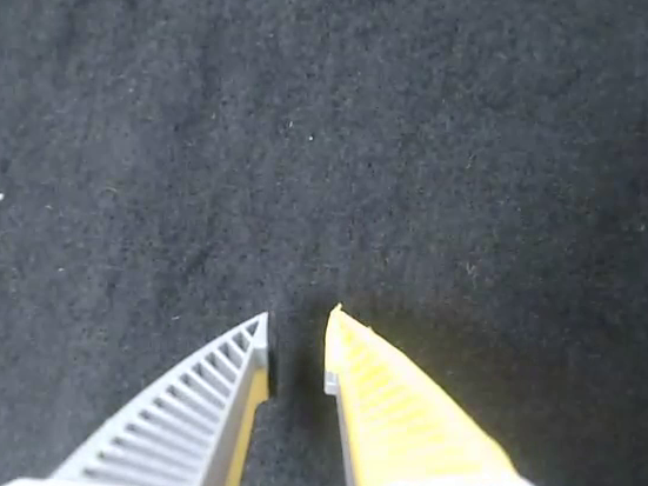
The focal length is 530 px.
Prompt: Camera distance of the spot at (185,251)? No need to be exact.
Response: Around 5 inches.

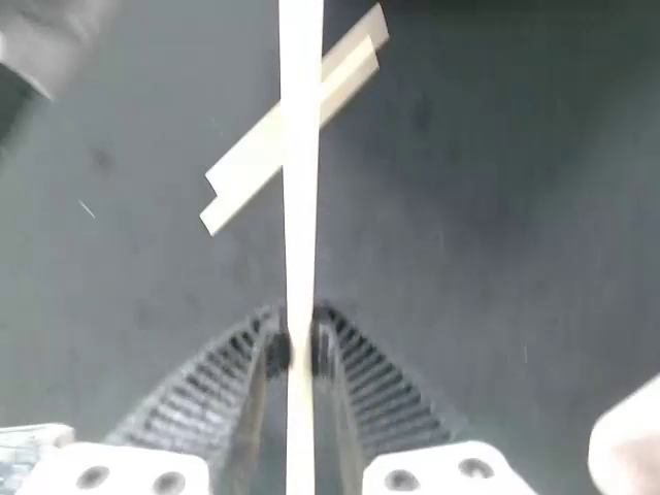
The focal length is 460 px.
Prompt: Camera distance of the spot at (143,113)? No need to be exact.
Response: Around 16 inches.

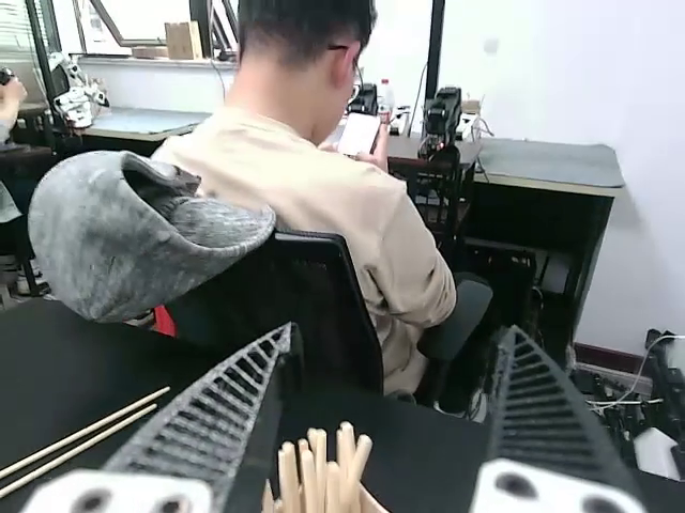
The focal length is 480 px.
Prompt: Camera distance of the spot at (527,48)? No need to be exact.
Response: Around 60 inches.

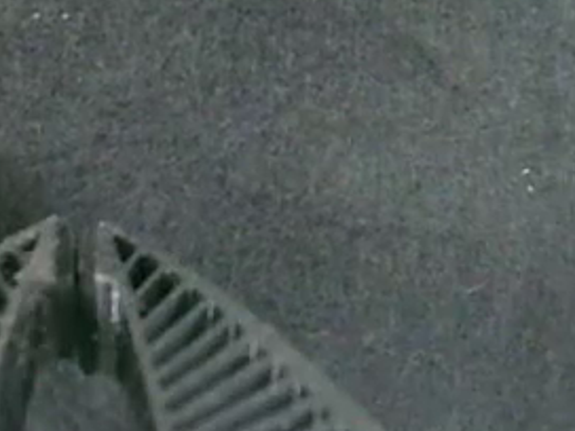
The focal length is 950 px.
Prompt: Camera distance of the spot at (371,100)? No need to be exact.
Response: Around 7 inches.

